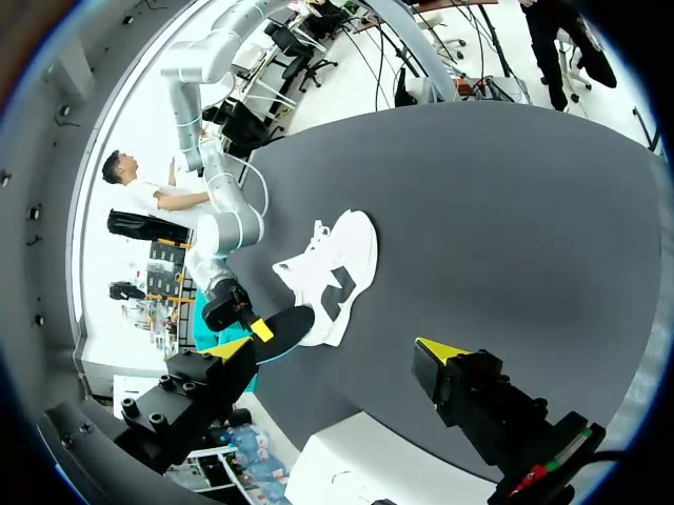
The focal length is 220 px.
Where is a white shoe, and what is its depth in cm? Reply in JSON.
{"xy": [326, 278], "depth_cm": 39.6}
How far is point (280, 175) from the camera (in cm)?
77.3
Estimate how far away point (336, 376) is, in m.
0.44
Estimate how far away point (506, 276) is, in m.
0.26
